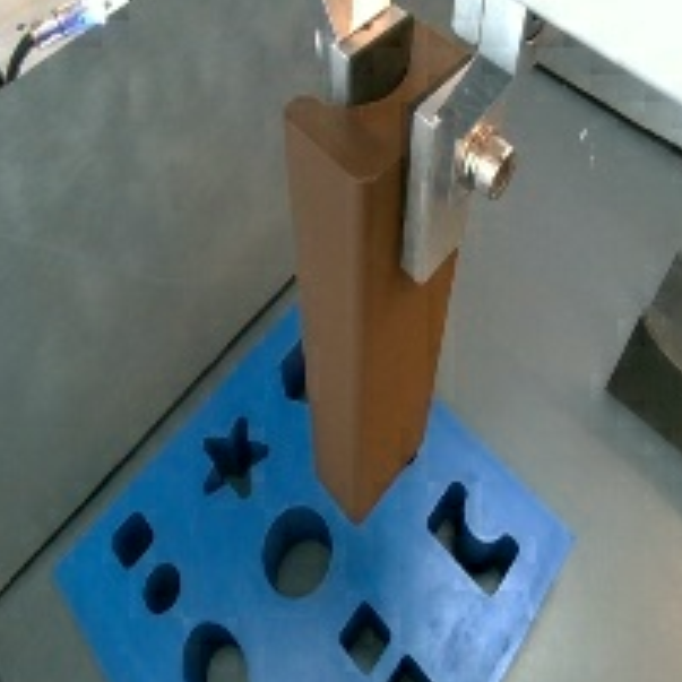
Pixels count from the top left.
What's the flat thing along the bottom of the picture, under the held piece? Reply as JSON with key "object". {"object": "blue board with shaped holes"}
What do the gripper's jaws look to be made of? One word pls Metal
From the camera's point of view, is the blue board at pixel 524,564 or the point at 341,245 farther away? blue board at pixel 524,564
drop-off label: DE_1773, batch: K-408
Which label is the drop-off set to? The drop-off label is DE_1773.
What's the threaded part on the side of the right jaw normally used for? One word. Fastening
